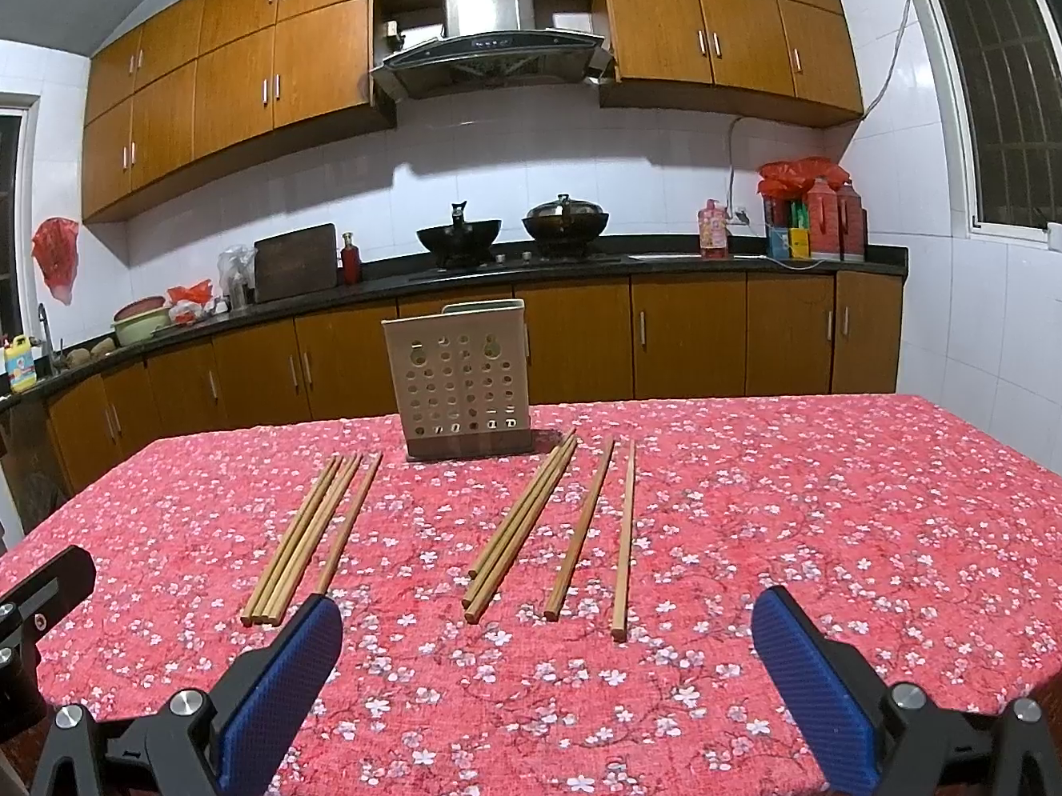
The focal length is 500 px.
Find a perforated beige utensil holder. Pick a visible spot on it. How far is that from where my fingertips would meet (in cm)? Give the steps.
Where the fingertips would meet: at (552, 589), depth ≈ 12.9 cm
Perforated beige utensil holder: at (458, 365), depth ≈ 45.1 cm
Forward = object depth − fingertip depth = 45.1 − 12.9 = 32.2 cm
Right of the fingertips ≈ -8.5 cm
Down from the fingertips ≈ -11.9 cm
Total distance = √(forward² + right² + down²) = √(32.2² + (-8.5)² + (-11.9)²) = 35.4 cm
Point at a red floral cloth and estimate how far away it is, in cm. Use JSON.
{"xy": [519, 747], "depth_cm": 19.0}
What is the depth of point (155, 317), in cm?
171.0
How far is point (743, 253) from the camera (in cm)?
201.4
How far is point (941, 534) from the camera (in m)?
0.286
